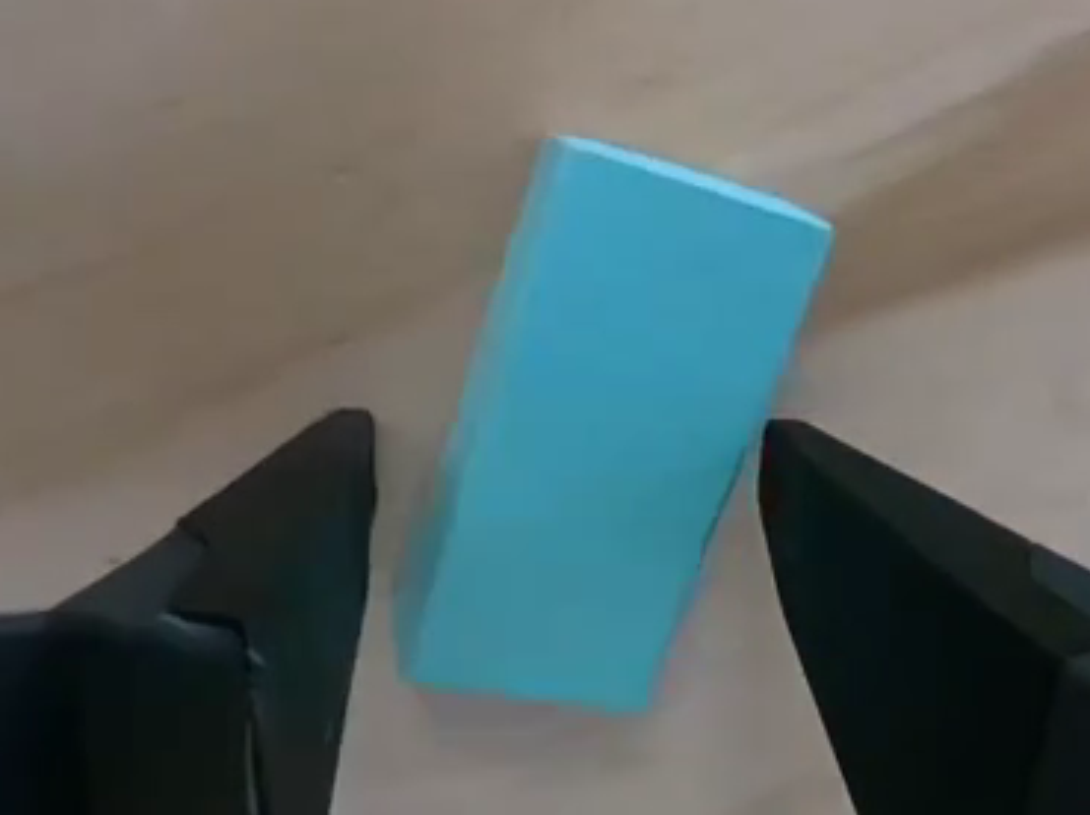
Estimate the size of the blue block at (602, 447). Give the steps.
Actual span ≈ 5.5 cm
Edges: (520, 694), (694, 173)
Span in the image = sqrt((694 - 520)^2 + (694 - 173)^2) = 549 px
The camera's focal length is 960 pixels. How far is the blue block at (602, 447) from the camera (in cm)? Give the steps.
Distance = focal length * actual span / span in the image = 960 * 5.5 / 549 = 9.6 cm
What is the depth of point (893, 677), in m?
0.076
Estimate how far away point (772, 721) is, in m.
0.115
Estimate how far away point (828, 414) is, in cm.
10.4
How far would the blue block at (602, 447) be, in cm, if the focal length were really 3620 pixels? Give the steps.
Distance = focal length * actual span / span in the image = 3620 * 5.5 / 549 = 36.3 cm
